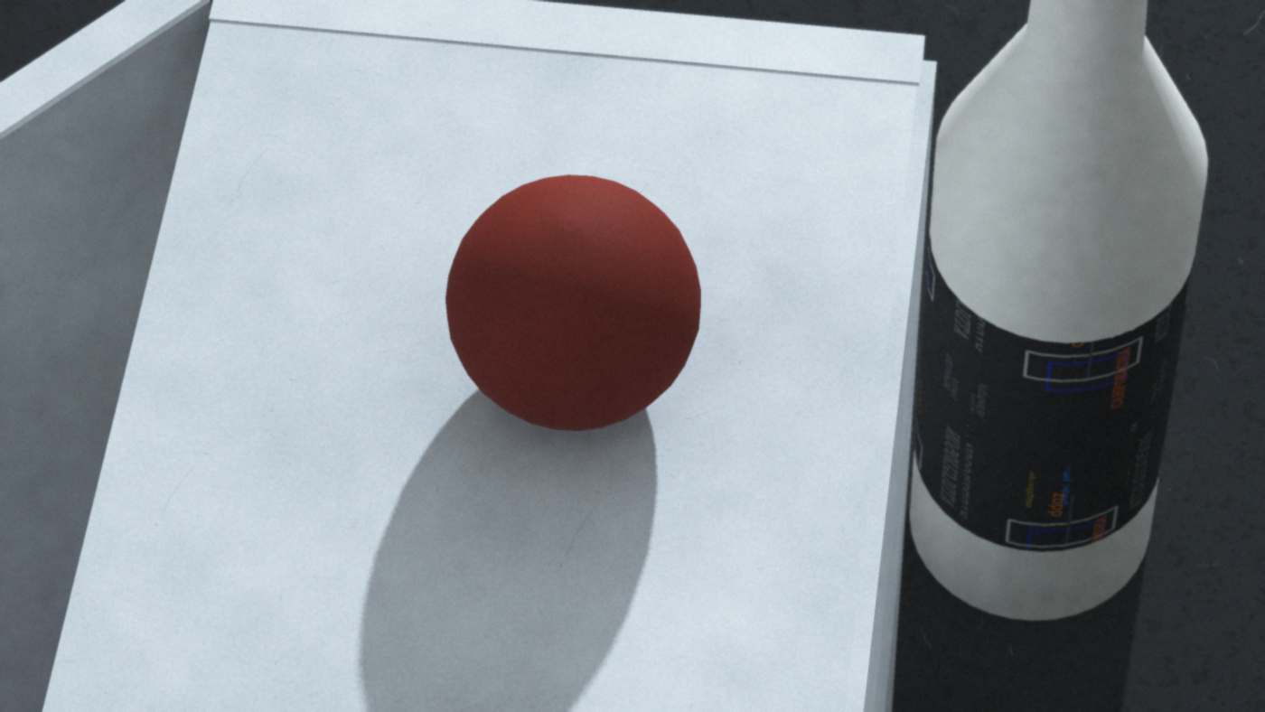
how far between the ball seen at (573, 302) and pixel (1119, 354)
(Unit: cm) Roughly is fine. The real-world distance between the ball seen at (573, 302) and pixel (1119, 354) is approximately 32 cm.
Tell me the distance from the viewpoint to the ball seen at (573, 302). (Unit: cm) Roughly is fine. The distance between the lens and the ball seen at (573, 302) is 88 cm.
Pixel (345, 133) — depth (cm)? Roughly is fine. The depth at pixel (345, 133) is 98 cm.
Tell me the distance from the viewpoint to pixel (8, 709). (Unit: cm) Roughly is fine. Looking through the camera, pixel (8, 709) is about 115 cm away.
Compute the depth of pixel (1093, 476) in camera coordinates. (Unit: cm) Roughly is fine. From where the picture was taken, pixel (1093, 476) is about 122 cm away.
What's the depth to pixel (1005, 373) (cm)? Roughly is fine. Seen from the camera, pixel (1005, 373) lies at a depth of 118 cm.
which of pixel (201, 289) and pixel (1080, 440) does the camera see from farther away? Of pixel (201, 289) and pixel (1080, 440), the one farther from the camera is pixel (1080, 440).
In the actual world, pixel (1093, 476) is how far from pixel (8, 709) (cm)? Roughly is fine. Pixel (1093, 476) and pixel (8, 709) sit about 32 cm from each other.
